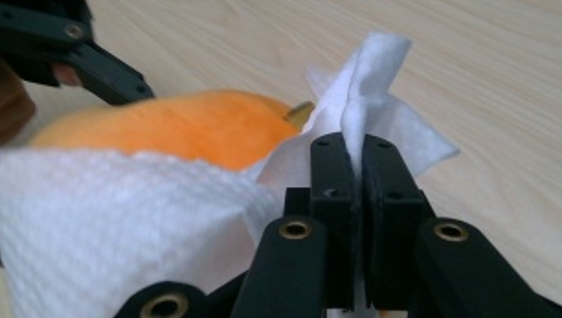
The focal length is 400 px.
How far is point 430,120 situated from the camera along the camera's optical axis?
0.229 meters

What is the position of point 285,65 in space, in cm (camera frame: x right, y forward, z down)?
(0.4, 28.4, -6.7)

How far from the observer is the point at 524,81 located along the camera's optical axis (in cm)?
23.2

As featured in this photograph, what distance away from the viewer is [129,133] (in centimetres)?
11.8

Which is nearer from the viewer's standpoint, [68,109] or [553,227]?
[553,227]

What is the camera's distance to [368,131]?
10.9cm

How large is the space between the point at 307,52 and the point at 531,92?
150 millimetres

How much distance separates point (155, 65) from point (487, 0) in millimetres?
260

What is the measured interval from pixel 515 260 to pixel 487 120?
0.084m

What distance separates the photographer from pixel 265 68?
0.937ft

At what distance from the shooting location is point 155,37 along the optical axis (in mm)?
339

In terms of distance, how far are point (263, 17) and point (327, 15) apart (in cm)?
5.4

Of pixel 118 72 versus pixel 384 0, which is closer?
pixel 118 72

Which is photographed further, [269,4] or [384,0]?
[269,4]

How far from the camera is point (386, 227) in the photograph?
7.1cm

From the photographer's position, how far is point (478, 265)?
0.057m

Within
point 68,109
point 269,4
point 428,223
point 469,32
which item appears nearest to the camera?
point 428,223

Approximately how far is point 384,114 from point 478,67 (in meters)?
0.171

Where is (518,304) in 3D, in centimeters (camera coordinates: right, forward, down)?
(3.0, 5.0, 1.9)

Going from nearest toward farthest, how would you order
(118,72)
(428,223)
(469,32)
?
(428,223) → (118,72) → (469,32)

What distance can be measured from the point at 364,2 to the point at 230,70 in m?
0.124

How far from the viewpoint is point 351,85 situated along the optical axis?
4.20 inches

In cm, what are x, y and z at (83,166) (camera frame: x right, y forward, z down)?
(-4.9, 10.4, 0.2)
